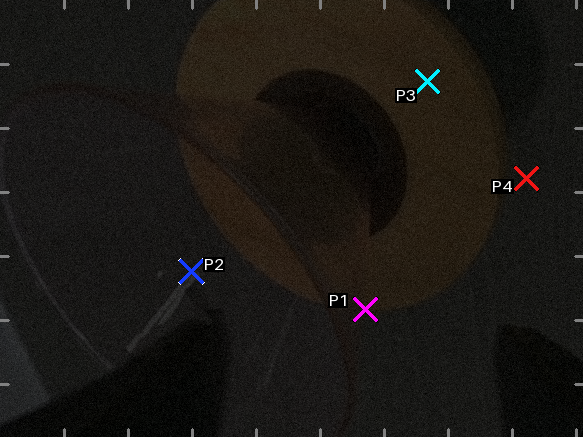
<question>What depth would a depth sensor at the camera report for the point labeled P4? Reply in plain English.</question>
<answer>The estimated depth of the point labeled P4 from the camera is 32.9 centimeters.</answer>
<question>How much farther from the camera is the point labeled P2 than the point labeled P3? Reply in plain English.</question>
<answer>The depth gap between the point labeled P3 and the farther point labeled P2 is 5.6 centimeters.</answer>
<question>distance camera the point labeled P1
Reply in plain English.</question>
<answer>The point labeled P1 sits 23.5 centimeters from the camera.</answer>
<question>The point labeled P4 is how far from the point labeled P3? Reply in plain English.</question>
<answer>The vector from the point labeled P3 to the point labeled P4 has a length of 16.9 centimeters.</answer>
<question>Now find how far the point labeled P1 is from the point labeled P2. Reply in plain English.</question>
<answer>The 3D distance between the point labeled P2 and the point labeled P1 comes to 6.5 centimeters.</answer>
